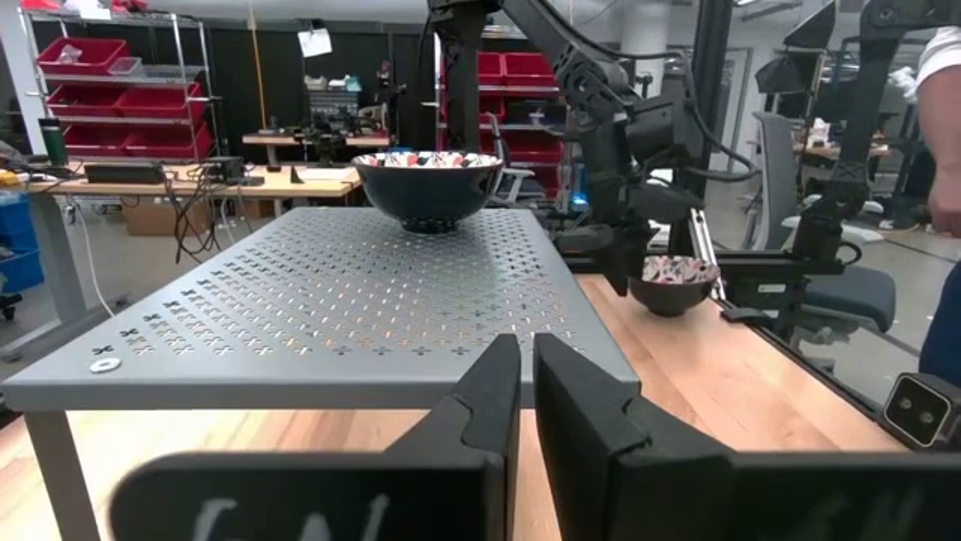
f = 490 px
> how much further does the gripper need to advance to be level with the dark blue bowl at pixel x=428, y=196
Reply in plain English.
9.9 in along the approach axis.
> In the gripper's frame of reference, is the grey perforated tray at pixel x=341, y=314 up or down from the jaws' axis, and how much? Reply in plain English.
You'd move 1.7 in down.
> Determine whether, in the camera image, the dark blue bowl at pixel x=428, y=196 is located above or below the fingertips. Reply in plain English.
In the camera image, the dark blue bowl at pixel x=428, y=196 is above the fingertips.
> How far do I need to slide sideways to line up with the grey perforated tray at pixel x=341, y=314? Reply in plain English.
3.1 in to the left, roughly.
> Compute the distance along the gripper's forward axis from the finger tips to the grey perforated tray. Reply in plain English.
Estimated 4.7 in.
